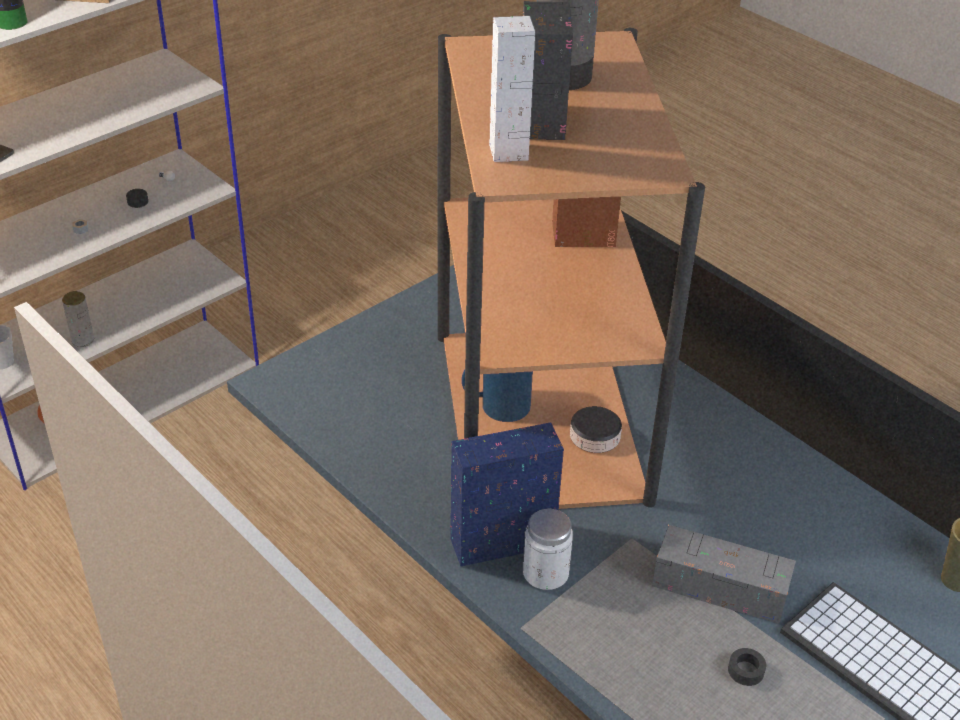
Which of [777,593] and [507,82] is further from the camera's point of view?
[777,593]

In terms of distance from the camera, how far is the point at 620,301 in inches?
80.61

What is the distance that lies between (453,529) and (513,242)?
18.68 inches

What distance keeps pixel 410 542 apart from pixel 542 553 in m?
0.23

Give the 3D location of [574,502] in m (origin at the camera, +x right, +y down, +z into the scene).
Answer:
(0.151, 0.228, 2.133)

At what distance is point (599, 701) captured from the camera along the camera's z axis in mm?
1860

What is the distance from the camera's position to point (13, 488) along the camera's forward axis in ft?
10.59

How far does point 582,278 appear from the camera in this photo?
209.0cm

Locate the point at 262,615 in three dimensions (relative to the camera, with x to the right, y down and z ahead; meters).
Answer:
(-0.281, 0.330, 1.719)

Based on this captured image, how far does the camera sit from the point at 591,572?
2035 mm

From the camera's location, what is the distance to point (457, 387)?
233.5cm

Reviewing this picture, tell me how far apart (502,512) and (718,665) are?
0.38 m

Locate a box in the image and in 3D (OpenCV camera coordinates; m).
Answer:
(723, 573), at (0.357, 0.313, 1.951)

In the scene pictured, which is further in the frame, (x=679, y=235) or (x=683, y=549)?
(x=679, y=235)

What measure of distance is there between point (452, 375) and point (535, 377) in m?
0.15

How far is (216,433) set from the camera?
3.39 meters

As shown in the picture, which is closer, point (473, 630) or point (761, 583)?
point (761, 583)

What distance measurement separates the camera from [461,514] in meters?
1.96
